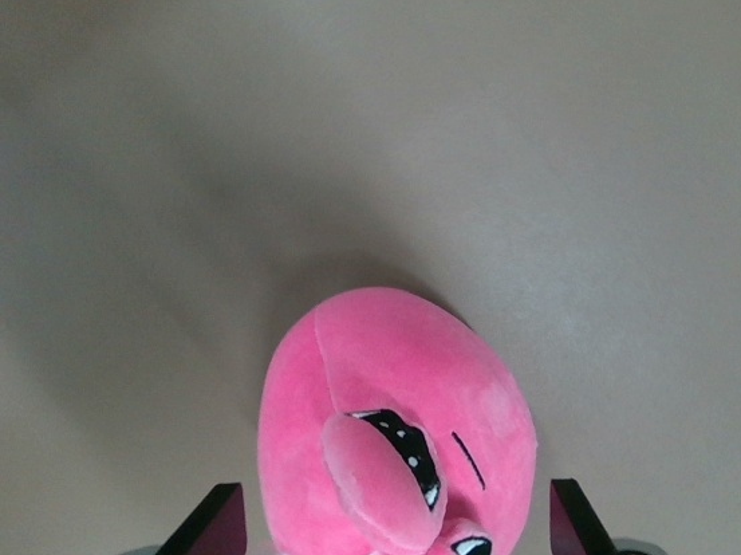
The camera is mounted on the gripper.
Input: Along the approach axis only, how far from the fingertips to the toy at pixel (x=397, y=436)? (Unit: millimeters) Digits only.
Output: 45
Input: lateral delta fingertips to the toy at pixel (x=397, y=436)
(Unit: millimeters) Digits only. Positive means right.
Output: -3
